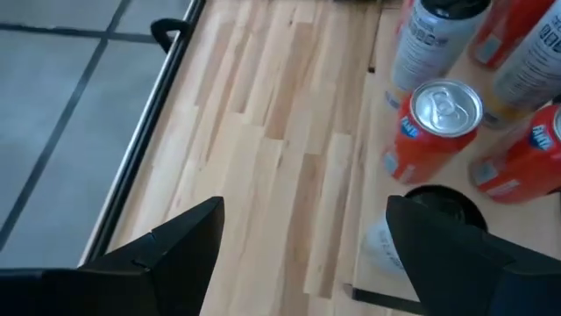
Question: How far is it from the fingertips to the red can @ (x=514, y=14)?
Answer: 34.5 cm.

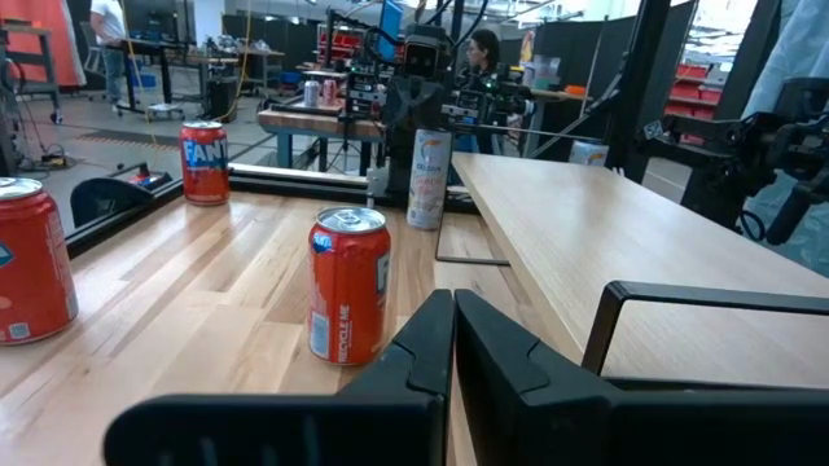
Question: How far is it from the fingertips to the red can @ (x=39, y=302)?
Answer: 38.2 cm.

